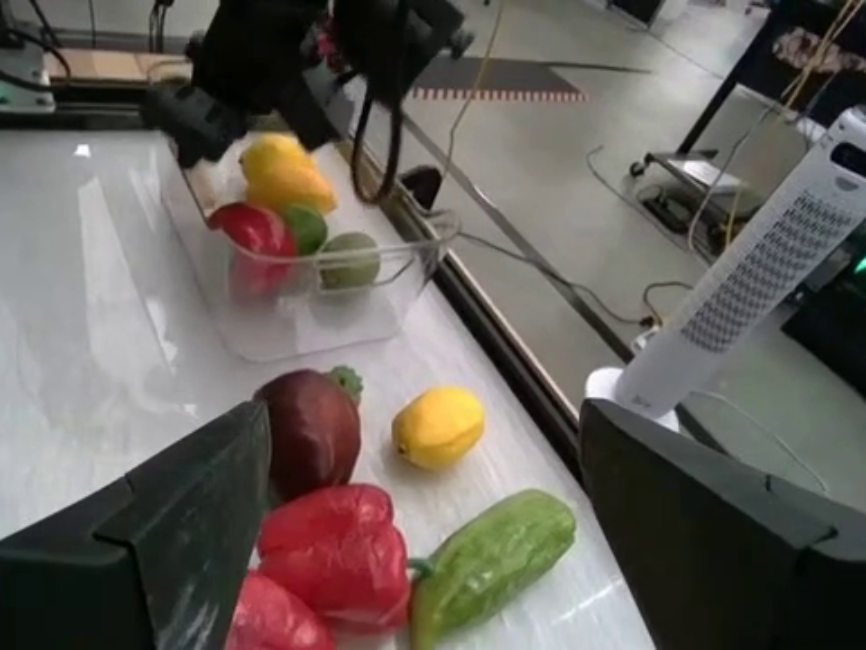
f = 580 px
Q1. After mirroring the image top-to-bottom, which would appear higher, the red pepper at x=332, y=547 or the lemon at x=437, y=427?
A1. The red pepper.

Q2. Which way, left or right, would the green cucumber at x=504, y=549 travel in the picture if someone kicked it straight away from the red pepper at x=332, y=547?
A2. Right.

Q3. Which way in the image should the red pepper at x=332, y=547 be dragged so it ends up nearer the green cucumber, right or left?
A3. Right.

